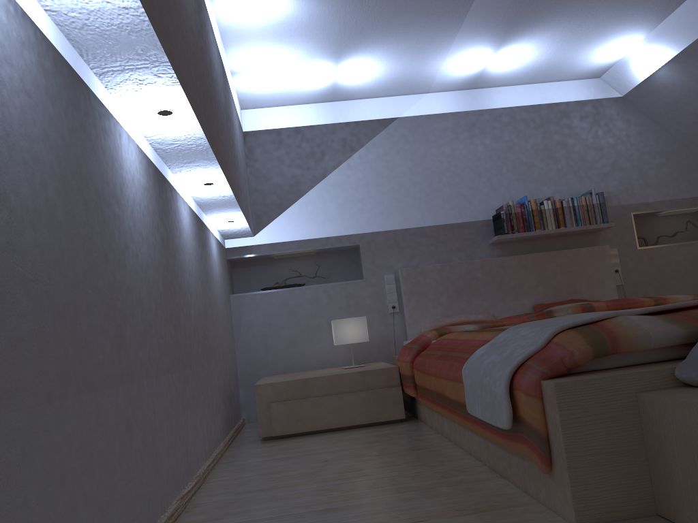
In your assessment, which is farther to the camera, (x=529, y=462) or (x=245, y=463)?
(x=245, y=463)

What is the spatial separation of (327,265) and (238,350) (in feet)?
3.27

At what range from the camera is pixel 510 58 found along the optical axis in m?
4.37

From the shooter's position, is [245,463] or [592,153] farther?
[592,153]

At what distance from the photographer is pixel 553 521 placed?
5.16 feet

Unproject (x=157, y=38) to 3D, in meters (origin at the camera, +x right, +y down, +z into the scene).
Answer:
(-0.50, -0.59, 1.59)

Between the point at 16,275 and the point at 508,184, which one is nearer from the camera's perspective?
the point at 16,275

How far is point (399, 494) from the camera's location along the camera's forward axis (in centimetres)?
201

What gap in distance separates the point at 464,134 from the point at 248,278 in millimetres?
2072

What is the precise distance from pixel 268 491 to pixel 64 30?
66.4 inches

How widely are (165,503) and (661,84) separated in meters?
4.47

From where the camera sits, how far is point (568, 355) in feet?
5.40

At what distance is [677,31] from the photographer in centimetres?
407

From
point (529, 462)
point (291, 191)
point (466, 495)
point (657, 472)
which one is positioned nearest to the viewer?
point (657, 472)

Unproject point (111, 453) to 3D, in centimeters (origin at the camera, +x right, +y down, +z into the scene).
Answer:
(-60, 49, 152)

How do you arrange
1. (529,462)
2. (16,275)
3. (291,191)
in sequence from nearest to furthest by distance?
(16,275), (529,462), (291,191)

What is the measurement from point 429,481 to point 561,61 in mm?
3567

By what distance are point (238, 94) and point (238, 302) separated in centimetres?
153

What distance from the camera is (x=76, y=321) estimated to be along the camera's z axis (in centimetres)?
139

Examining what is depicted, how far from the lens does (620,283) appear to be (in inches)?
186

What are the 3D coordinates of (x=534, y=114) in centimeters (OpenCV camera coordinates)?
(150, -119, 488)

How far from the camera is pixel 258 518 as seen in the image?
6.33ft

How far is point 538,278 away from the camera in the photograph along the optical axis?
4.60m
